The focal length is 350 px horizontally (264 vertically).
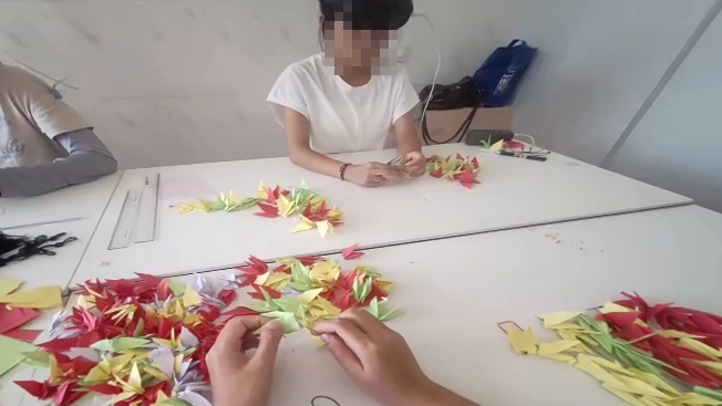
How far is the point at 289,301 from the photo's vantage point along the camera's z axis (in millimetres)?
432

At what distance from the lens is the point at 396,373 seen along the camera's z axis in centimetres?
28.9

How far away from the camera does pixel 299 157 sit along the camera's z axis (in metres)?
0.991

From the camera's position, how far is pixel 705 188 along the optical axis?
1192 millimetres

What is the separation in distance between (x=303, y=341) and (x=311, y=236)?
0.271 metres

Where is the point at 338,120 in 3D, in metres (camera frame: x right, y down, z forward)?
(-0.071, -0.301, 1.090)

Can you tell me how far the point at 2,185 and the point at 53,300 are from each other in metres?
0.508

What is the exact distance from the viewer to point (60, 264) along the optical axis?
506mm

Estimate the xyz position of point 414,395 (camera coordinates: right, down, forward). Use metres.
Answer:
(0.050, 0.231, 0.284)

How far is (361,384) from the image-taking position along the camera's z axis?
0.965 ft

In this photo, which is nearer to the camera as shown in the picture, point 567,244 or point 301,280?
point 301,280

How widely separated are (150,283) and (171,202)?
322 mm

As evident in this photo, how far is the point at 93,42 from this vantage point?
5.377 feet

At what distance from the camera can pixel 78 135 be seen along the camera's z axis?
856 mm

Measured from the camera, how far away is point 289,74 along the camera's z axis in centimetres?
101.2

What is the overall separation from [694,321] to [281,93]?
101.9 centimetres

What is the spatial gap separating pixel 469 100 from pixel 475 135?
0.997 m

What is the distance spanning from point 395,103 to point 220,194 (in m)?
0.656

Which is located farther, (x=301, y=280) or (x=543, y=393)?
(x=301, y=280)

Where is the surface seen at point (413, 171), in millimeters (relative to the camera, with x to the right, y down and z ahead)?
(119, -91, 888)

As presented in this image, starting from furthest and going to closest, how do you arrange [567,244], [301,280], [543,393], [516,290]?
1. [567,244]
2. [516,290]
3. [301,280]
4. [543,393]

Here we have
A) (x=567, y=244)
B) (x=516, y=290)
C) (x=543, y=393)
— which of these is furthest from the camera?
(x=567, y=244)
